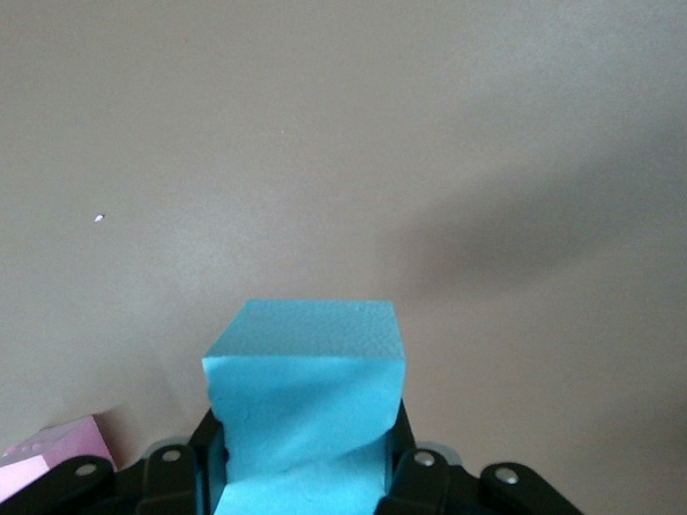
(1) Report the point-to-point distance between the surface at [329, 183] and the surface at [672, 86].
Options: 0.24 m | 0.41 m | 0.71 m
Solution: 0.24 m
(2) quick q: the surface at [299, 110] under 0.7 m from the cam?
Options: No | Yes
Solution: Yes
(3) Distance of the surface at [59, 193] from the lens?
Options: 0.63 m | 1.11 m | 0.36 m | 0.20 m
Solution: 0.36 m
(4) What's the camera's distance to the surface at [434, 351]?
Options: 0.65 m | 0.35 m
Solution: 0.35 m
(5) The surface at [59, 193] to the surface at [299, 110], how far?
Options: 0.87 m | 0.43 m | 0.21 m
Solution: 0.21 m
